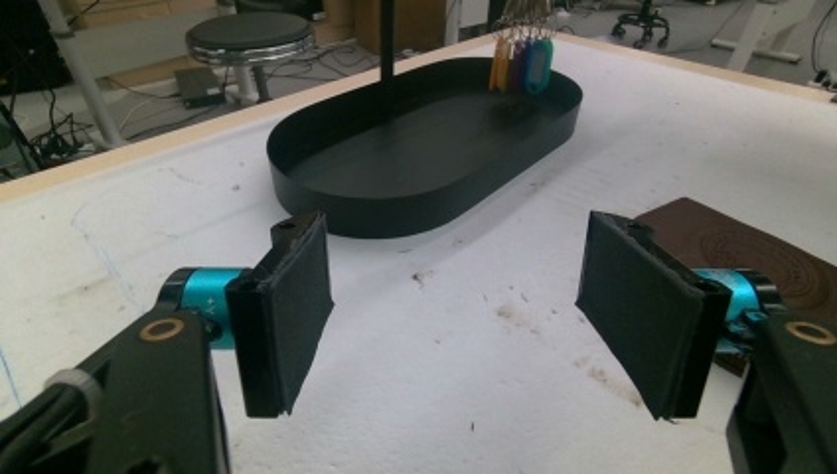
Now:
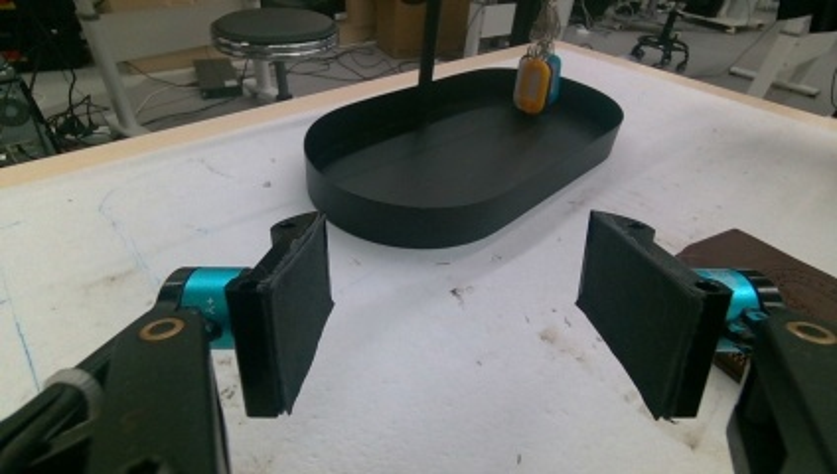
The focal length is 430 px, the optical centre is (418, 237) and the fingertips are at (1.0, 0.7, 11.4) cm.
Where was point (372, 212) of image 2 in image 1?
[336, 206]
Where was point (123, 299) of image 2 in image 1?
[97, 307]
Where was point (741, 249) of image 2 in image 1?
[690, 217]
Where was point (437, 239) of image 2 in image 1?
[399, 228]
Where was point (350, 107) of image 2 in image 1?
[314, 107]
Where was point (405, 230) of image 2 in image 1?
[369, 221]
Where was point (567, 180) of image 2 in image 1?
[530, 162]
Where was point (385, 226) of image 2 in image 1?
[349, 219]
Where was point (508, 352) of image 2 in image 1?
[465, 329]
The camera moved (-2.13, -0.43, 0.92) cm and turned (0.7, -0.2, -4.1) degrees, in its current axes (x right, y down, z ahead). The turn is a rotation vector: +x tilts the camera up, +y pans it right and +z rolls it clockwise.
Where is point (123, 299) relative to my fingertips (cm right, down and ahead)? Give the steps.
Same point in image 1: (97, 307)
Lens distortion: small
With the camera's turn undone = (97, 307) rotated by (-0.7, 0.2, 4.1) degrees = (94, 289)
Disparity in x = 94 - 123 = -29 px
Pixels from centre = 94 - 418 = -324 px
Depth = (focal length * move right - pixels from centre * move ahead) / disparity = (430 * (-2.13) - (-324) * 0.92) / (-29) = (-915.9 - (-298.08)) / (-29) = -617.82 / (-29) = 21.3 cm
Right of the camera: about -14.8 cm
Down from the camera: about 3.1 cm
Offset = (right, down, depth) - fingertips = (-14.8, 3.1, 21.3) - (1.0, 0.7, 11.4) = (-15.8, 2.4, 9.9) cm
If I closed now, would that point be between the fingertips? no
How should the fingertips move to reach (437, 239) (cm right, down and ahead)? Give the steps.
Same point in image 1: (399, 228)
Lens distortion: small
With the camera's turn undone = (399, 228) rotated by (-0.7, 0.2, 4.1) degrees = (401, 232)
Disparity in x = 401 - 437 = -36 px
Pixels from centre = 401 - 418 = -17 px
Depth = (focal length * move right - pixels from centre * move ahead) / disparity = (430 * (-2.13) - (-17) * 0.92) / (-36) = (-915.9 - (-15.64)) / (-36) = -900.26 / (-36) = 25.0 cm
Right of the camera = (x - centre x) * depth / focal length = (437 - 418) * 25.0 / 430 = 1.1 cm
Down from the camera = (y - centre y) * depth / focal length = (239 - 237) * 25.0 / 430 = 0.1 cm
Offset = (right, down, depth) - fingertips = (1.1, 0.1, 25.0) - (1.0, 0.7, 11.4) = (0.1, -0.6, 13.6) cm
If I closed now, would that point be between the fingertips? no
